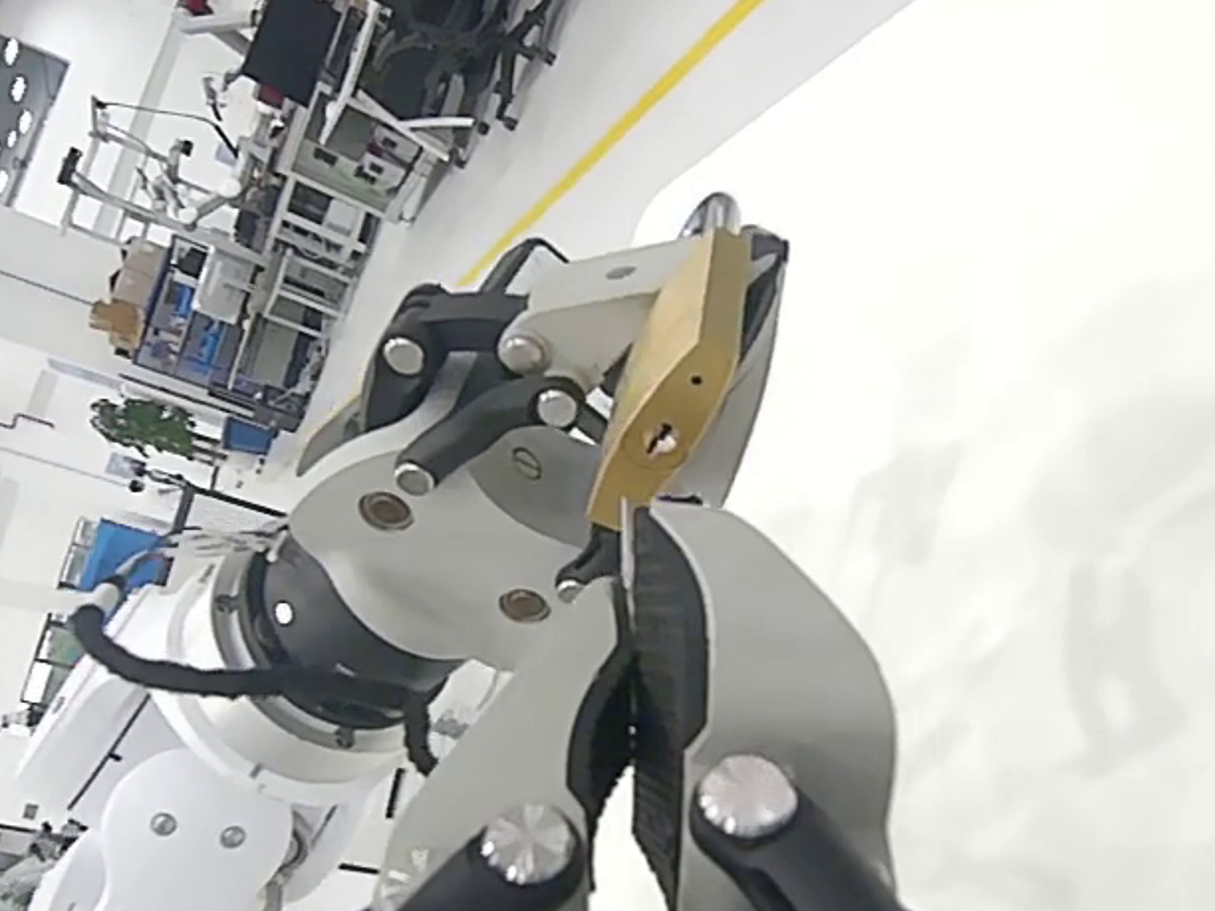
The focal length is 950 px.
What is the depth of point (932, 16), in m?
0.442
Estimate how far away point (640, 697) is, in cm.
11.3
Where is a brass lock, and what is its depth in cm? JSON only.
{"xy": [675, 374], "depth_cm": 16.3}
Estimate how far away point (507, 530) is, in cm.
20.8
